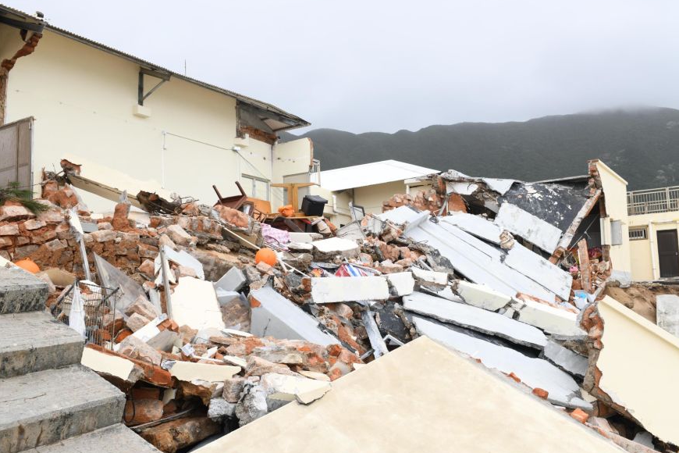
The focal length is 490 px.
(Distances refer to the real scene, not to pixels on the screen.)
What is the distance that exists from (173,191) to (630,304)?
11.3 metres

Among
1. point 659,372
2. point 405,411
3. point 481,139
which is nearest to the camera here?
point 405,411

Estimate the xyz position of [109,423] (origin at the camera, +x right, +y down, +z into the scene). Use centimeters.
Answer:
(-87, 74, 187)

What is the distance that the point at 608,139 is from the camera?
150 ft

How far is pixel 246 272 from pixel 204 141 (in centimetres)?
903

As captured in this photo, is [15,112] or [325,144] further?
[325,144]

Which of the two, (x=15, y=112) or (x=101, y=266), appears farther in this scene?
(x=15, y=112)

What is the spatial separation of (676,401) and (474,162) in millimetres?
42942

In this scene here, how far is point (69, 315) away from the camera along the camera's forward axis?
397 cm

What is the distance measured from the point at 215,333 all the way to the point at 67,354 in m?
2.47

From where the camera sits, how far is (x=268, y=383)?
2.58 m

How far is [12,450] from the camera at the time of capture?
5.27 feet

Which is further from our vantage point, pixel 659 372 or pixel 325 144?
pixel 325 144

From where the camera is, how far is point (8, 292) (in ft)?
7.21

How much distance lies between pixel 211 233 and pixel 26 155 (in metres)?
3.88

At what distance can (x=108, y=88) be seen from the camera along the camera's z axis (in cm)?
1183

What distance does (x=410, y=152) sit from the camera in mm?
48373

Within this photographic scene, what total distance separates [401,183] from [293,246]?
12.9 meters

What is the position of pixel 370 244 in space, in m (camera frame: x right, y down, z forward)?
(0.63, 0.37, 9.95)

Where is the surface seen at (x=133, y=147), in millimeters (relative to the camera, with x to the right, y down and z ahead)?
(-5100, -1966, 12319)

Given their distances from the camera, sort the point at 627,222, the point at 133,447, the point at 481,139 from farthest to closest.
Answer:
1. the point at 481,139
2. the point at 627,222
3. the point at 133,447

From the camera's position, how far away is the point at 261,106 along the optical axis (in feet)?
50.2

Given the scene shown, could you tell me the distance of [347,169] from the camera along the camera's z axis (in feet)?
83.5
